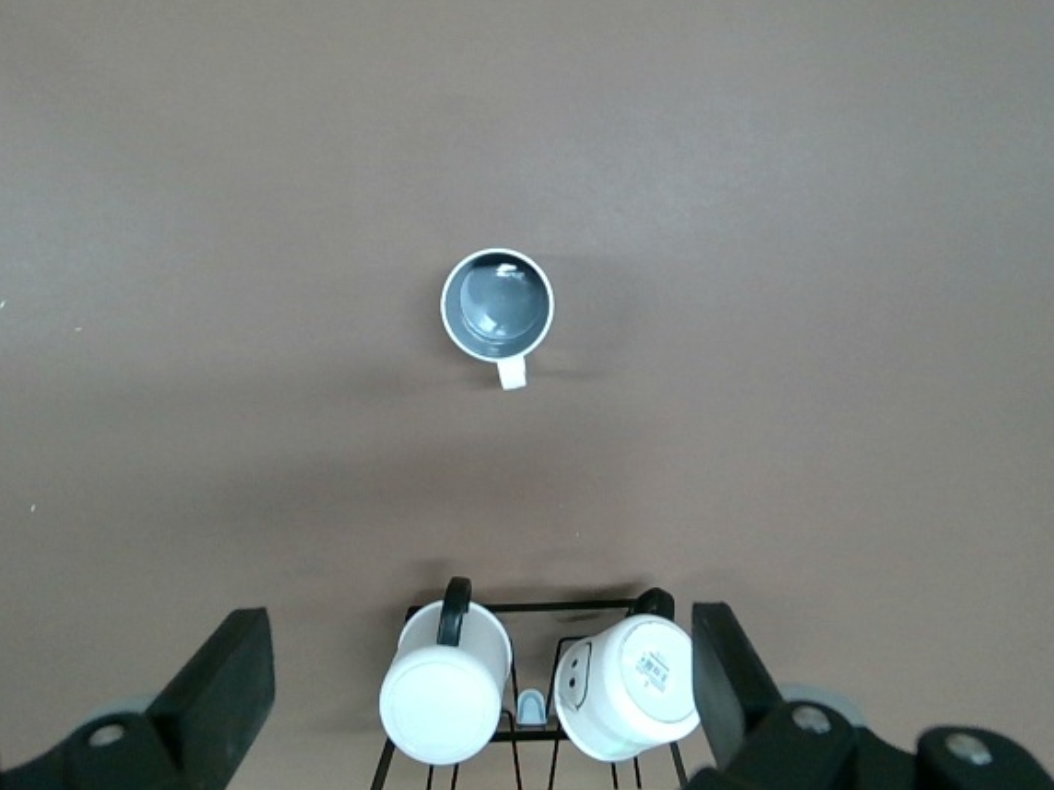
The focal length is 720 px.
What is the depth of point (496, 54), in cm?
58.5
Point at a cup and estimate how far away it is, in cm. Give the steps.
Pixel: (494, 306)
Edges: (473, 357), (521, 255)
Apparent size = sqrt((521 - 473)^2 + (357 - 255)^2) = 113 px
True size: about 9.1 cm
Depth = focal length * true size / apparent size = 720 * 9.1 / 113 = 58.0 cm
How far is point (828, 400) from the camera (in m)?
0.621
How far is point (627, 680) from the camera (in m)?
0.499
